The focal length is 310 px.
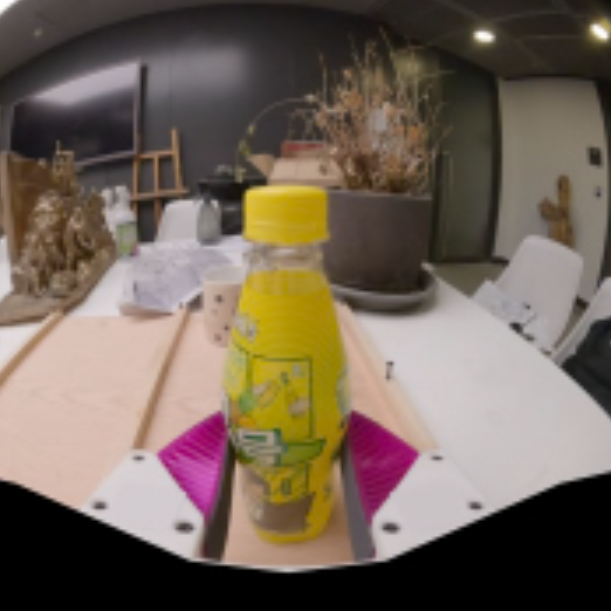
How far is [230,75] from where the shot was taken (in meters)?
1.96

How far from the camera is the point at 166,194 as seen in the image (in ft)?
7.20

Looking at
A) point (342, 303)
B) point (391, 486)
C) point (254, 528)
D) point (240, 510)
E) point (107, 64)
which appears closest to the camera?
point (391, 486)

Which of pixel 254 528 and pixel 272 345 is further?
pixel 254 528

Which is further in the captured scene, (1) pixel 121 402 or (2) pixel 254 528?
(1) pixel 121 402

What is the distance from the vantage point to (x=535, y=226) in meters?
2.84

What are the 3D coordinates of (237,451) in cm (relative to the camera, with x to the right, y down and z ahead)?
(-3.0, 6.6, 12.5)

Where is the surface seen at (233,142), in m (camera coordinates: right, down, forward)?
(-0.579, -1.342, 2.224)

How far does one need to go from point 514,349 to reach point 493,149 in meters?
3.89

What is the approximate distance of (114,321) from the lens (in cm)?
47.2

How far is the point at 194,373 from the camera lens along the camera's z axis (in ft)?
1.19

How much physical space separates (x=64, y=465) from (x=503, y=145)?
4580 mm

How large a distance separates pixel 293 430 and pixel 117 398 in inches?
11.57

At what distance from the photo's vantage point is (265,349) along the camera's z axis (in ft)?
0.34

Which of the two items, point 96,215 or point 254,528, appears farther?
point 96,215

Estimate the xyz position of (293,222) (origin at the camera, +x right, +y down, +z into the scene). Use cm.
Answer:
(-0.4, -2.6, 9.5)

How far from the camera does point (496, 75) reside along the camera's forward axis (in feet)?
8.16

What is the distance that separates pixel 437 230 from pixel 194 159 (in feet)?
8.77

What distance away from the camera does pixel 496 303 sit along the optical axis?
1.20 m

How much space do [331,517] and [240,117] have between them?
8.701 ft

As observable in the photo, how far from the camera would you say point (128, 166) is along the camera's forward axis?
208.4 cm

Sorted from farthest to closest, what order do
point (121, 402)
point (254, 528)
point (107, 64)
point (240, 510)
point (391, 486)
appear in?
1. point (107, 64)
2. point (121, 402)
3. point (240, 510)
4. point (254, 528)
5. point (391, 486)

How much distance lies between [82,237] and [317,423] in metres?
0.83
